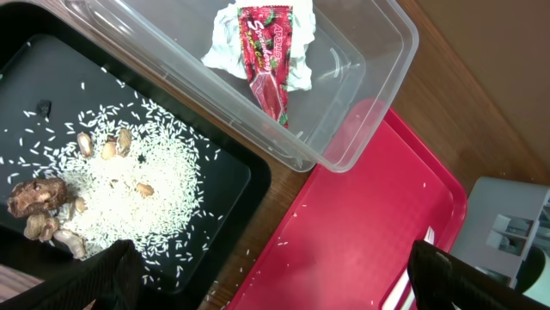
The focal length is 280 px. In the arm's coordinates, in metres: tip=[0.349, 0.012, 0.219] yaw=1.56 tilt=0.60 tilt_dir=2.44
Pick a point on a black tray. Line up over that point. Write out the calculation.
Black tray: at (234, 197)
Going straight down, the gripper lands at: (190, 184)
Offset right in the picture: about 0.048 m
Offset up in the picture: about -0.016 m
Picture right, in the arm's axes = (cos(yaw), sin(yaw)) = (cos(1.56), sin(1.56)) = (0.011, 1.000)
Picture up, in the arm's axes = (-sin(yaw), cos(yaw)) = (-1.000, 0.011)
Move = offset right * picture right + offset up * picture up = 0.048 * (0.011, 1.000) + (-0.016) * (-1.000, 0.011) = (0.017, 0.048) m
Goal = tip + move = (0.349, 0.012) + (0.017, 0.048) = (0.366, 0.060) m
Length of the move = sqrt(0.017^2 + 0.048^2) = 0.051 m
Lined up to begin with (within 0.02 m)? 0.051 >= 0.02, so no
